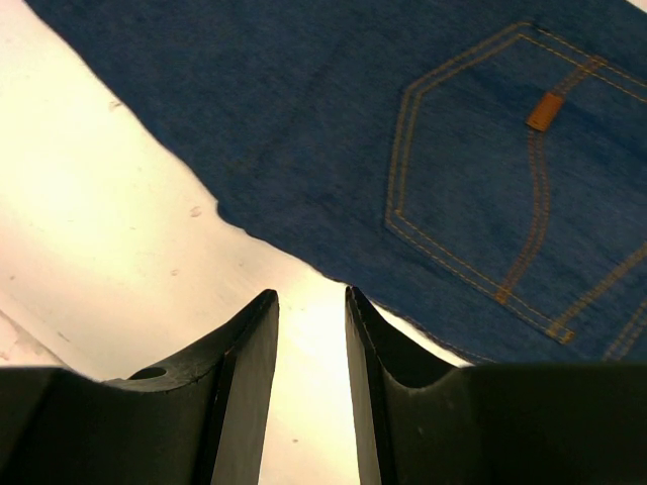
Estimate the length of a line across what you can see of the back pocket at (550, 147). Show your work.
Actual size ≈ 14.2 cm
Edges: (473, 286), (600, 58)
Apparent size = sqrt((600 - 473)^2 + (286 - 58)^2) = 261 px
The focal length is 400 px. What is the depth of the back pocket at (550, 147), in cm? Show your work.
Distance = focal length * actual size / apparent size = 400 * 14.2 / 261 = 21.8 cm
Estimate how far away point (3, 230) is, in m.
0.290
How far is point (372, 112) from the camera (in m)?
0.232
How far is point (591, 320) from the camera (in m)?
0.234
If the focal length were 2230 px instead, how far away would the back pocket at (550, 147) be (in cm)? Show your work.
Distance = focal length * actual size / apparent size = 2230 * 14.2 / 261 = 121.3 cm
